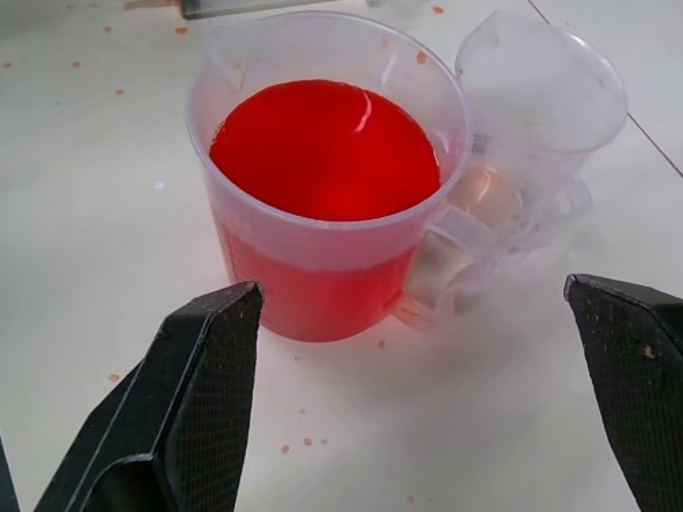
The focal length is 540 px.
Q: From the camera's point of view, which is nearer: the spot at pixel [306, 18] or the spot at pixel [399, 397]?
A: The spot at pixel [306, 18]
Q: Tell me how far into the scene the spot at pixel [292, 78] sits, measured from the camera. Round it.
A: 0.21 meters
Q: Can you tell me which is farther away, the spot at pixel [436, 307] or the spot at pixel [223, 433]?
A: The spot at pixel [436, 307]
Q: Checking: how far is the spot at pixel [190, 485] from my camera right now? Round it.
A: 0.06 meters
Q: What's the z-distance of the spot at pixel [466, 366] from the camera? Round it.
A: 0.25 meters
